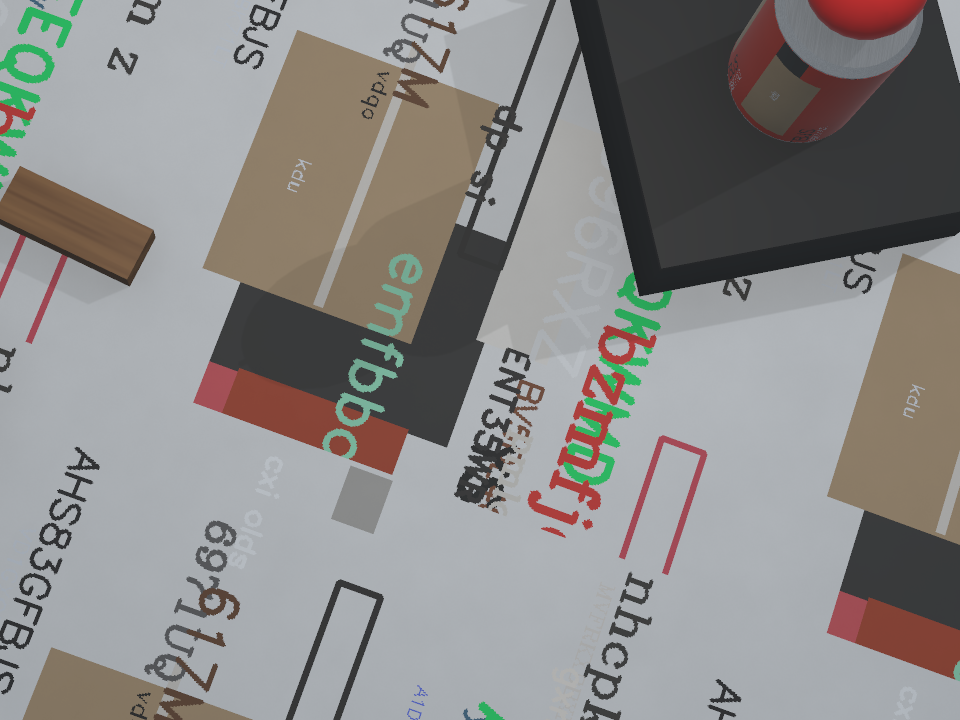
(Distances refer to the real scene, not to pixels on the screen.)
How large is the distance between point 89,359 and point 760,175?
375mm

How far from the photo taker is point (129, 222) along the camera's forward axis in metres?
1.009

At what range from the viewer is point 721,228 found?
39.06 inches

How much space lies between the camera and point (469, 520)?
39.87 inches

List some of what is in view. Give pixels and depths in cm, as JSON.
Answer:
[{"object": "block", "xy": [75, 226], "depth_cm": 100.6}]

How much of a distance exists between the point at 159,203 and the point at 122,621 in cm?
22.9

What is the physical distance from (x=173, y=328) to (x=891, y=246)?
1.331 feet

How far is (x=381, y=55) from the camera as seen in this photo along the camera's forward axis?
3.473 ft

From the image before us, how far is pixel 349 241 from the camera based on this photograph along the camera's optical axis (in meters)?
1.036

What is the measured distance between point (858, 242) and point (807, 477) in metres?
0.133

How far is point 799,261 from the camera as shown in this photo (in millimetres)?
1045

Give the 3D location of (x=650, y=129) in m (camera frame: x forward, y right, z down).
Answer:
(0.999, 0.091, -0.123)

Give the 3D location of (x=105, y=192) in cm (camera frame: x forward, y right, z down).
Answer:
(102.8, -20.6, -9.2)

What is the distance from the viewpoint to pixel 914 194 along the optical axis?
100.6 centimetres

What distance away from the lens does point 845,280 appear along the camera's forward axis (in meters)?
1.059

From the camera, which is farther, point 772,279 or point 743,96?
point 772,279
